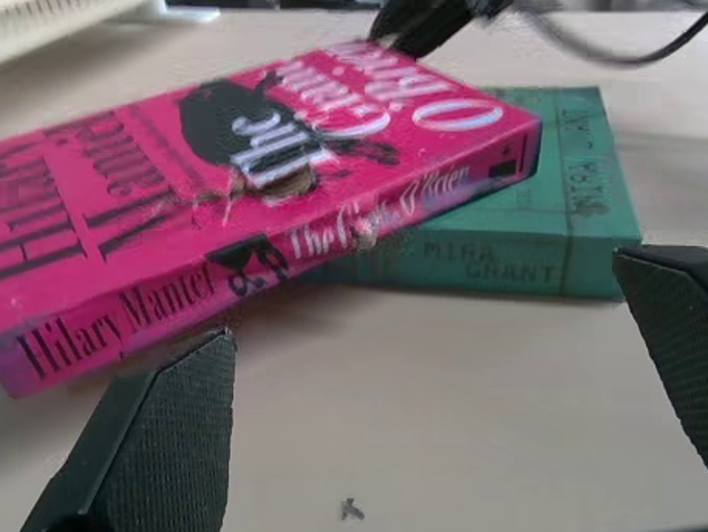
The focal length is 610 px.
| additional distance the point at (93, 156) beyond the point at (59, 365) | 6.4 cm |
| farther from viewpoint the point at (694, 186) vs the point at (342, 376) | The point at (694, 186) |
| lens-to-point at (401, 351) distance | 22.8 cm |
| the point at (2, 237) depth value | 19.8 cm |
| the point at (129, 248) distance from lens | 19.1 cm |
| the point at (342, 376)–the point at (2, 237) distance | 12.2 cm |
